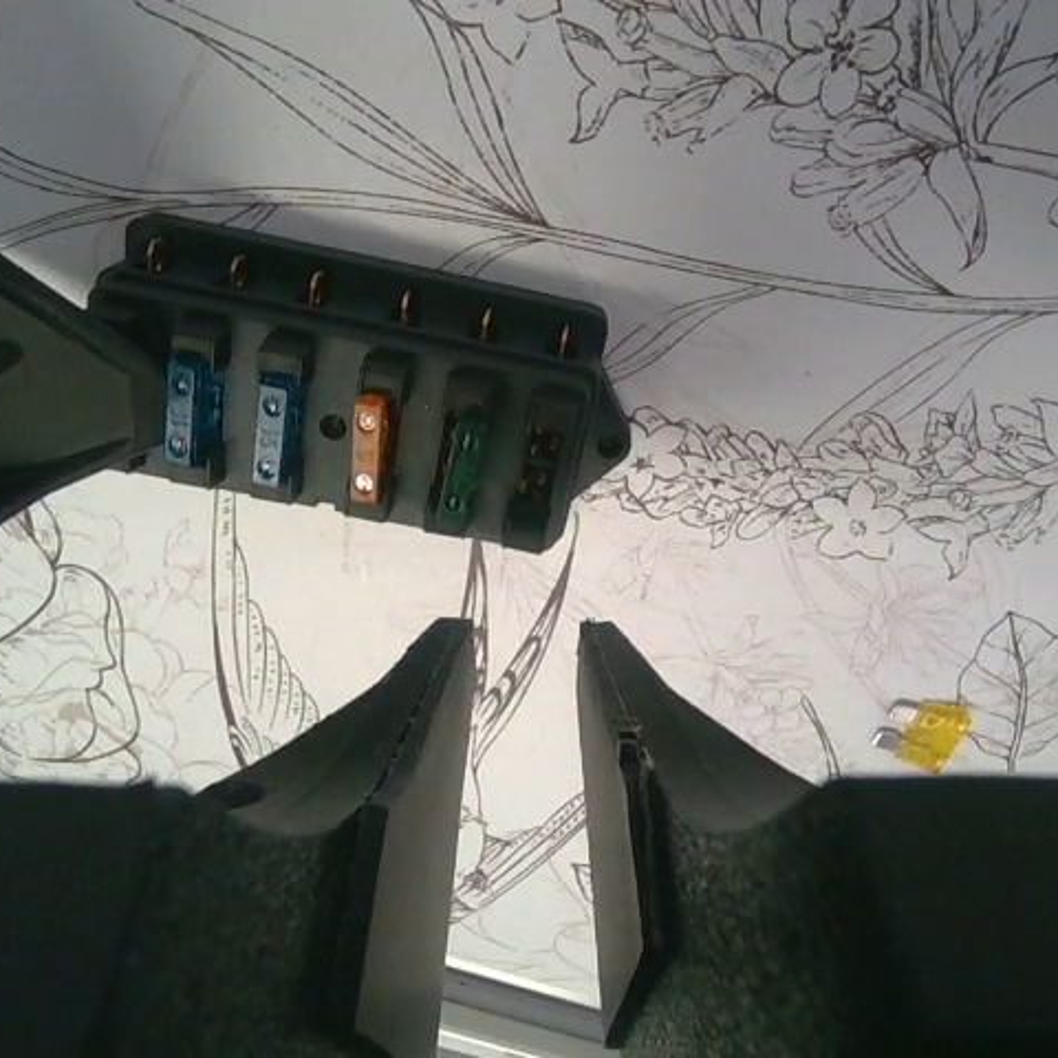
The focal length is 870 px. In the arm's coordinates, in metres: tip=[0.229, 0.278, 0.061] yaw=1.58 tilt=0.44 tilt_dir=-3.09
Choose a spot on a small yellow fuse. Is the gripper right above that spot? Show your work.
Small yellow fuse: at (931, 728)
Where the gripper would land: (513, 564)
Gap right in the picture: about 0.104 m
Gap up in the picture: about -0.058 m
Picture right, in the arm's axes = (cos(yaw), sin(yaw)) = (cos(1.58), sin(1.58)) = (-0.009, 1.000)
Picture up, in the arm's axes = (-sin(yaw), cos(yaw)) = (-1.000, -0.009)
Move = gap right * picture right + gap up * picture up = 0.104 * (-0.009, 1.000) + (-0.058) * (-1.000, -0.009) = (0.057, 0.105) m
New position = tip + move = (0.229, 0.278) + (0.057, 0.105) = (0.286, 0.383) m
Distance to move = sqrt(0.057^2 + 0.105^2) = 0.119 m
Lined up (within 0.02 m)? 0.119 >= 0.02, so no
